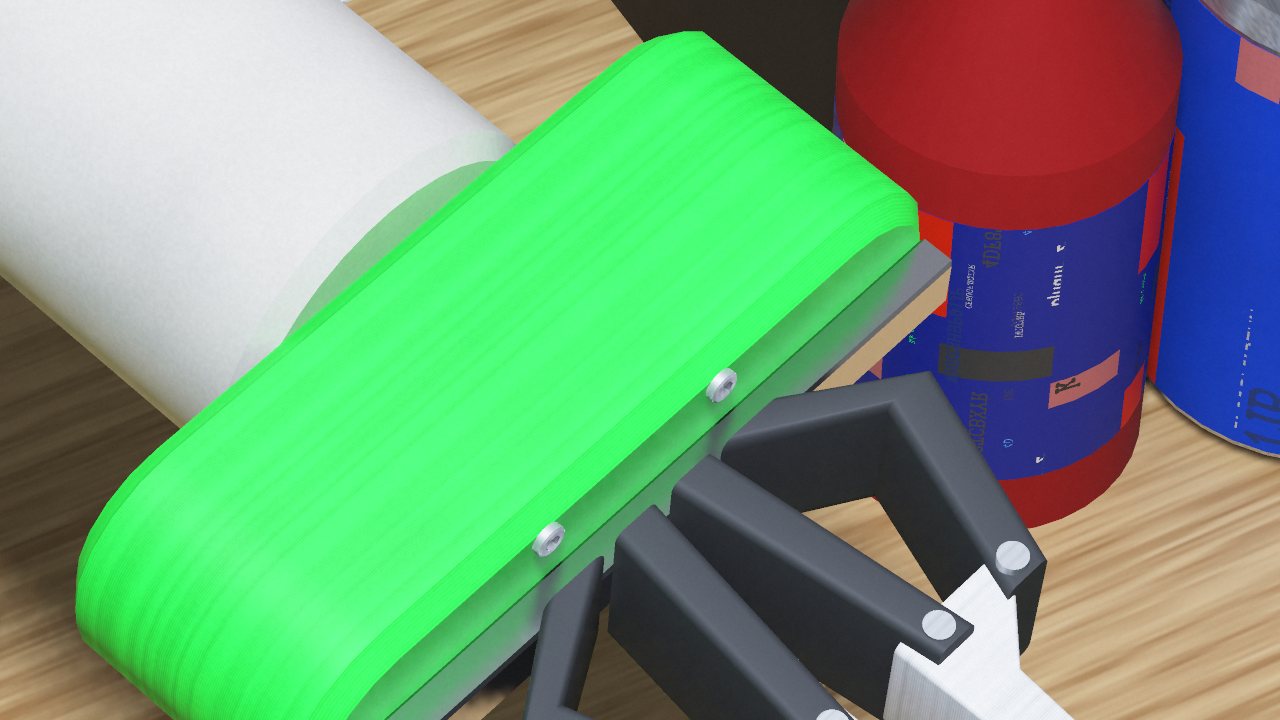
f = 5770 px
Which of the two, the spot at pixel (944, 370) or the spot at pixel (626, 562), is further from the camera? the spot at pixel (944, 370)
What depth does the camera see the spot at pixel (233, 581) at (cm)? 75.7cm
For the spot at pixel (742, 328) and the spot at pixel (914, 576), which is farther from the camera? the spot at pixel (914, 576)
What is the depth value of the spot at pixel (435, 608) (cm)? 75.6cm
